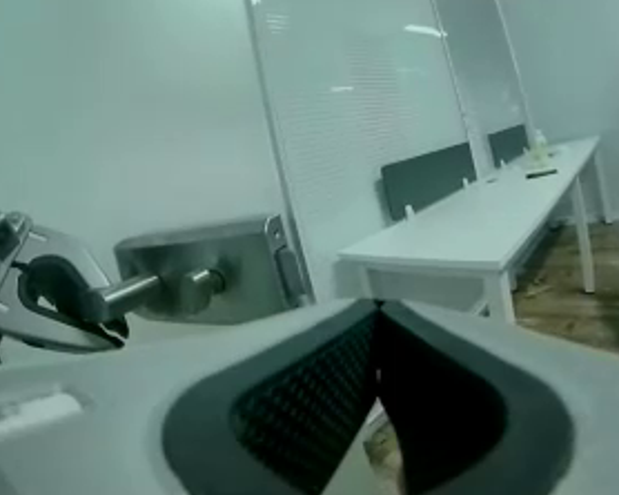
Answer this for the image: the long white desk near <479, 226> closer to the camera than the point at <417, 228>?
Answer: Yes.
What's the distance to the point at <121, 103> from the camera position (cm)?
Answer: 79.5
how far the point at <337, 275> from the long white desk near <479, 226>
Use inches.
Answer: 20.4
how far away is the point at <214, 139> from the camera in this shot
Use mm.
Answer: 948
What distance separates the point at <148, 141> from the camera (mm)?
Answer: 850
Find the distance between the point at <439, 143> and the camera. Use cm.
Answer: 156.1
